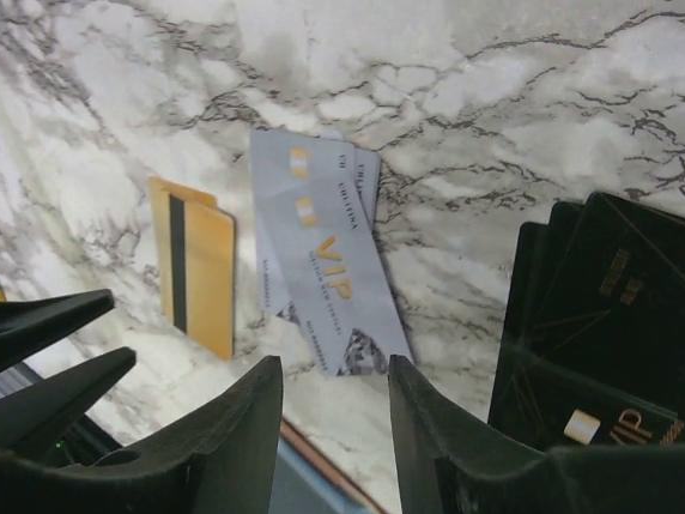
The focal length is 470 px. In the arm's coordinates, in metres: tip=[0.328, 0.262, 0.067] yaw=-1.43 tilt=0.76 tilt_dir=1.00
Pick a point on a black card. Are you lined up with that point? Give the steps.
Black card: at (635, 316)
Going straight down, the gripper lands at: (410, 300)
Gap right in the image ≈ 0.076 m
Gap up in the image ≈ 0.015 m, after correcting for the viewing angle (in raw pixels, the point is below the landing spot)
Image right, in the arm's axes = (cos(yaw), sin(yaw)) = (cos(-1.43), sin(-1.43)) = (0.140, -0.990)
Image up, in the arm's axes = (-sin(yaw), cos(yaw)) = (0.990, 0.140)
Move = gap right · image right + gap up · image up = 0.076 · (0.140, -0.990) + 0.015 · (0.990, 0.140) = (0.025, -0.073) m
Target = tip + move = (0.328, 0.262) + (0.025, -0.073) = (0.353, 0.189) m
Length of the move = √(0.025² + (-0.073)²) = 0.077 m
Lined up (within 0.02 m)? 0.077 ≥ 0.02, so no
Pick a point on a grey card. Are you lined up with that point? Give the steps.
Grey card: at (316, 224)
Going straight down, the gripper lands at: (410, 300)
Gap right in the image ≈ -0.042 m
Gap up in the image ≈ 0.025 m
Image right, in the arm's axes = (cos(yaw), sin(yaw)) = (cos(-1.43), sin(-1.43)) = (0.140, -0.990)
Image up, in the arm's axes = (-sin(yaw), cos(yaw)) = (0.990, 0.140)
Move = gap right · image right + gap up · image up = -0.042 · (0.140, -0.990) + 0.025 · (0.990, 0.140) = (0.019, 0.045) m
Target = tip + move = (0.328, 0.262) + (0.019, 0.045) = (0.347, 0.307) m
Length of the move = √(0.019² + 0.045²) = 0.049 m
Lined up (within 0.02 m)? 0.049 ≥ 0.02, so no
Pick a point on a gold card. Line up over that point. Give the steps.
Gold card: at (193, 233)
Going straight down, the gripper lands at: (410, 300)
Gap right in the image ≈ -0.126 m
Gap up in the image ≈ 0.008 m
Image right, in the arm's axes = (cos(yaw), sin(yaw)) = (cos(-1.43), sin(-1.43)) = (0.140, -0.990)
Image up, in the arm's axes = (-sin(yaw), cos(yaw)) = (0.990, 0.140)
Move = gap right · image right + gap up · image up = -0.126 · (0.140, -0.990) + 0.008 · (0.990, 0.140) = (-0.010, 0.126) m
Target = tip + move = (0.328, 0.262) + (-0.010, 0.126) = (0.318, 0.388) m
Length of the move = √((-0.010)² + 0.126²) = 0.126 m
Lined up to begin with (within 0.02 m)? 0.126 ≥ 0.02, so no
